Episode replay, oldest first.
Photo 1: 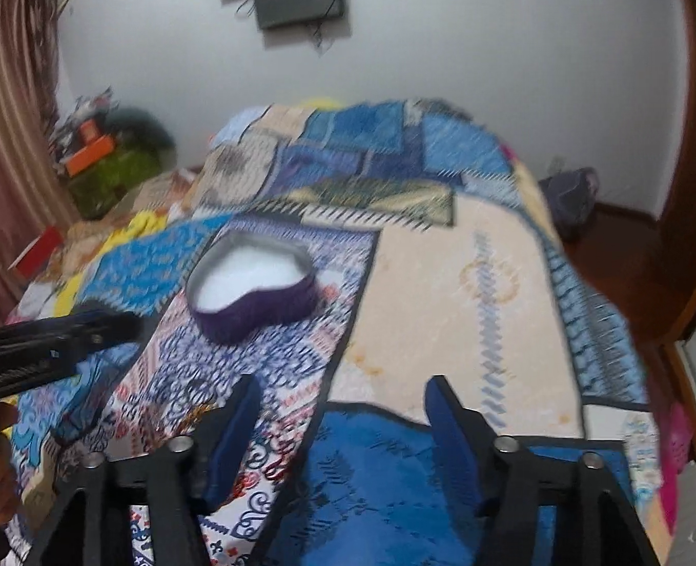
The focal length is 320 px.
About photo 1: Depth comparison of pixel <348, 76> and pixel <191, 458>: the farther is pixel <348, 76>.
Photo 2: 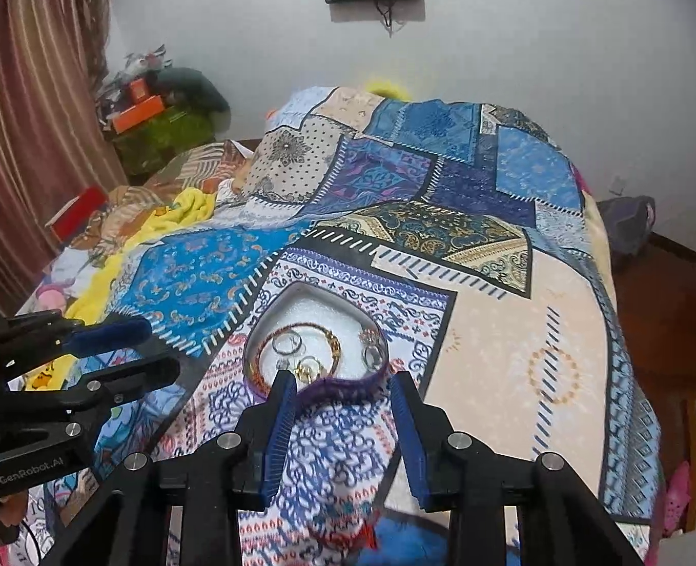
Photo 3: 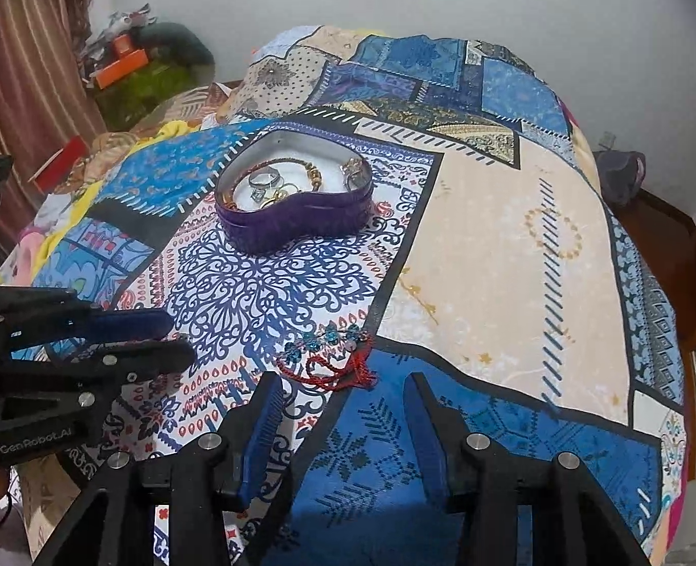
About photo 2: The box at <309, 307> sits 24.9 centimetres from the camera.
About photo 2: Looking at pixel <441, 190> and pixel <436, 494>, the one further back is pixel <441, 190>.
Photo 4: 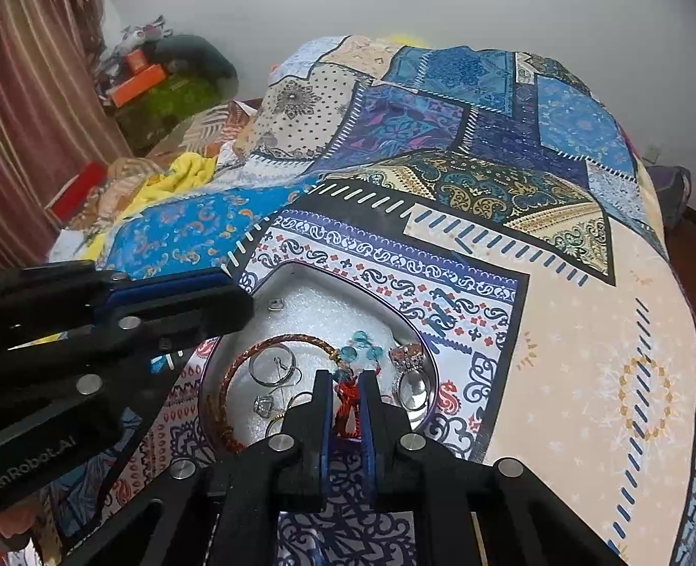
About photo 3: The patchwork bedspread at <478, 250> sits 19.6 centimetres from the camera.
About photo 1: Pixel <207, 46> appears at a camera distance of 116.8 centimetres.
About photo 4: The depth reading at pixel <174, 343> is 8.8 centimetres.
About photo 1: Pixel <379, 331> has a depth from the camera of 22.4 centimetres.
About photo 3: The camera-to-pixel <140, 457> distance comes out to 10.4 centimetres.
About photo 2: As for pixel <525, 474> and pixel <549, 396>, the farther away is pixel <549, 396>.
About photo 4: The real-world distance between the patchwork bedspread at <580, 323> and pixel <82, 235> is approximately 99.1 centimetres.
